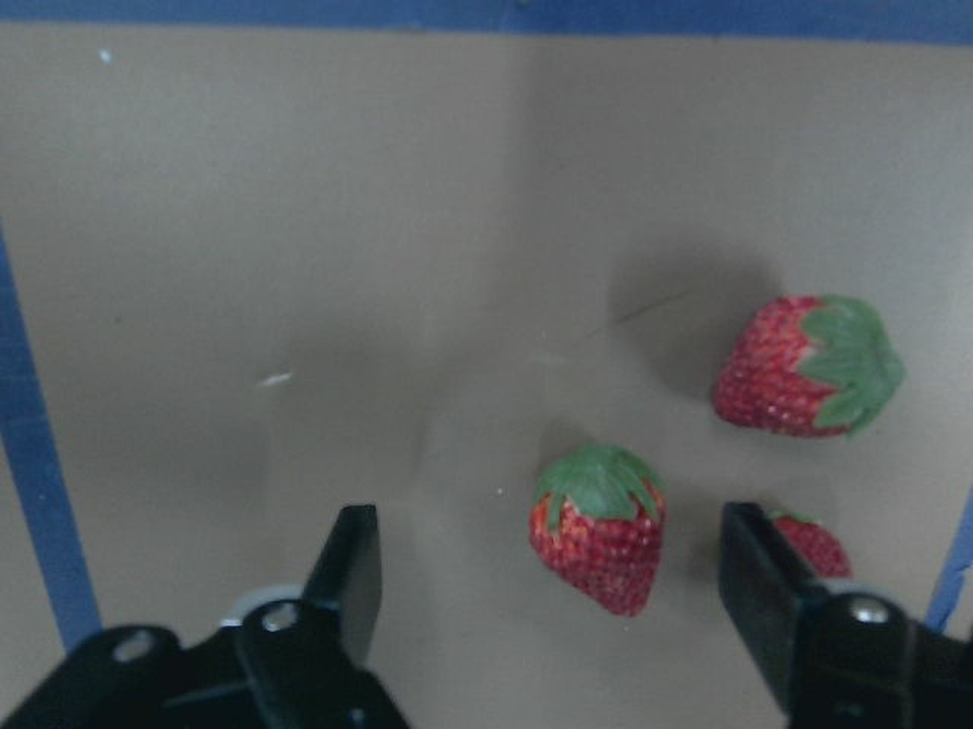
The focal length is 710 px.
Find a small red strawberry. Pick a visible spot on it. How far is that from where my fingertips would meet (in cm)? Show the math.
Where the fingertips would meet: pixel (550, 534), depth ≈ 15.9 cm
Small red strawberry: pixel (599, 509), depth ≈ 14.8 cm
Ahead = object depth − fingertip depth = 14.8 − 15.9 = -1.1 cm
Right of the fingertips ≈ 1.0 cm
Down from the fingertips ≈ -0.8 cm
Total distance = √(ahead² + right² + down²) = √((-1.1)² + 1.0² + (-0.8)²) = 1.7 cm
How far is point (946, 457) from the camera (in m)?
0.191
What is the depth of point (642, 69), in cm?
13.7
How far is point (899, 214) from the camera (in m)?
0.159
